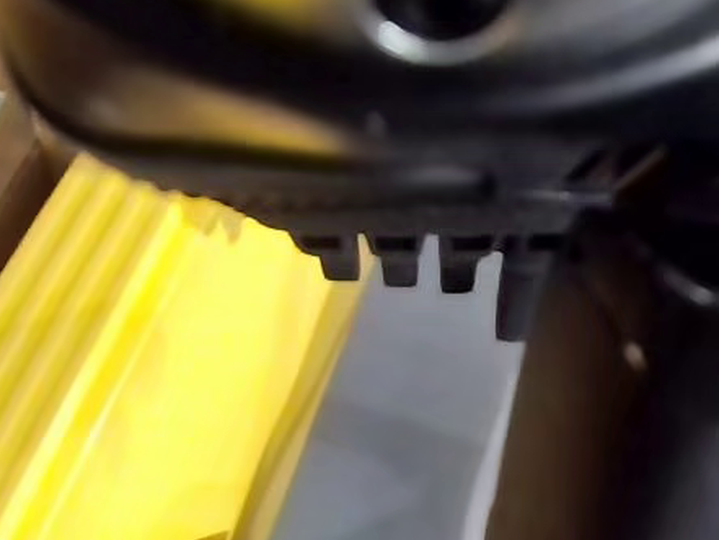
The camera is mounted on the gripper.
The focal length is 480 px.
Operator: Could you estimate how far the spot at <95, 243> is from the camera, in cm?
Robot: 19
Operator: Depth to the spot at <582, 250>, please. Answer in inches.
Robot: 2
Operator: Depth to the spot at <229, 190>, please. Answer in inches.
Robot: 2
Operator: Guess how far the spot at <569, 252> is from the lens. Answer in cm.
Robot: 5
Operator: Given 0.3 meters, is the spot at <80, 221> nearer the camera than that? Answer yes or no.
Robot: yes
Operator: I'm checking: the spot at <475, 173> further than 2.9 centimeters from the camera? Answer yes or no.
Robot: yes
